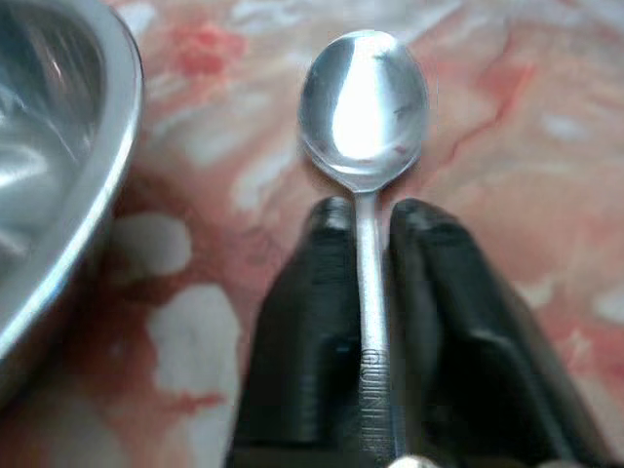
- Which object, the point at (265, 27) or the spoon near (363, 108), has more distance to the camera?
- The point at (265, 27)
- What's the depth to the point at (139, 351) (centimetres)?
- 8.8 cm
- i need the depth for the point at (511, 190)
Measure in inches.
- 4.5 in
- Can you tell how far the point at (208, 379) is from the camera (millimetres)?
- 84 mm
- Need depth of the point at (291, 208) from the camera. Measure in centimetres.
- 11.0 cm
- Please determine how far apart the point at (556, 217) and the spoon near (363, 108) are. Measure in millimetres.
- 65 mm
